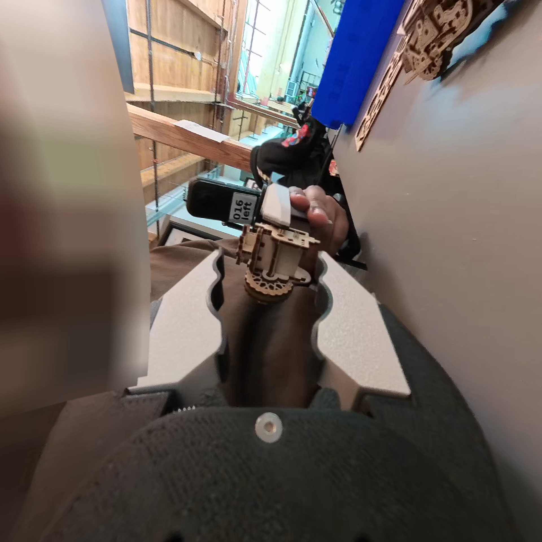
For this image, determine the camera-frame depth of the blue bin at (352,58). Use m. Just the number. 0.467
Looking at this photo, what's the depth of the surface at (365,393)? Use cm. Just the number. 6.2
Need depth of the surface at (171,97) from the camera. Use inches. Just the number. 143.9
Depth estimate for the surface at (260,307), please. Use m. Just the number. 0.282
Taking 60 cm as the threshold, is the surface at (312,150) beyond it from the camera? yep
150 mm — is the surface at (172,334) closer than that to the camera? yep
